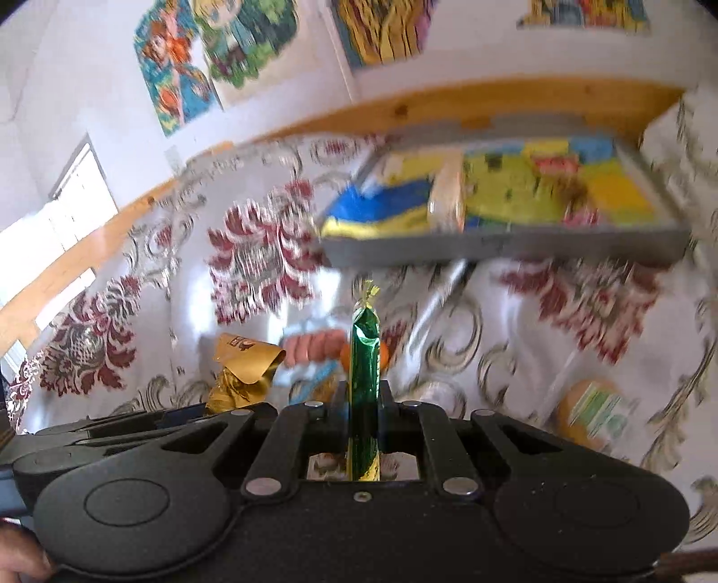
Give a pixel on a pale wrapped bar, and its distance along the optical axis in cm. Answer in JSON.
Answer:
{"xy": [446, 197], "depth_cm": 30.2}

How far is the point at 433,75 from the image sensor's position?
17.32 inches

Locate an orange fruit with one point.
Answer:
[346, 357]

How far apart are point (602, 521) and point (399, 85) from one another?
0.597m

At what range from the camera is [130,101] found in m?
0.659

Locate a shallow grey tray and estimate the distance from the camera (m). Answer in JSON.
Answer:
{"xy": [501, 245], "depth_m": 0.255}

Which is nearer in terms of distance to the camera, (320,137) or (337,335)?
(337,335)

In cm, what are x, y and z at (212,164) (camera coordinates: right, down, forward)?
(-23.0, -22.1, 44.3)

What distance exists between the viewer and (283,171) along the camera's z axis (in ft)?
1.344

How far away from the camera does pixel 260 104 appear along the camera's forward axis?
0.572 m

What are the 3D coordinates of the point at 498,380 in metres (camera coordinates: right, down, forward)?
(0.098, 0.051, 0.225)

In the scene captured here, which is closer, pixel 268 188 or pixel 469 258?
pixel 469 258

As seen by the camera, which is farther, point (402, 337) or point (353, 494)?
point (402, 337)

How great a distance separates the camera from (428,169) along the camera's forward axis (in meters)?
0.435

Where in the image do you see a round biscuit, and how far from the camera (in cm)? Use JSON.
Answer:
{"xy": [592, 414], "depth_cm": 17.0}

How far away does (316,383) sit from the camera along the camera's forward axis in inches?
10.82

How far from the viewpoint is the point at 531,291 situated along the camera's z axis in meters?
0.241

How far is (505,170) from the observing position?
0.374 meters

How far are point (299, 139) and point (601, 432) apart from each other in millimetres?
495

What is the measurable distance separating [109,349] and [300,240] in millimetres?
273
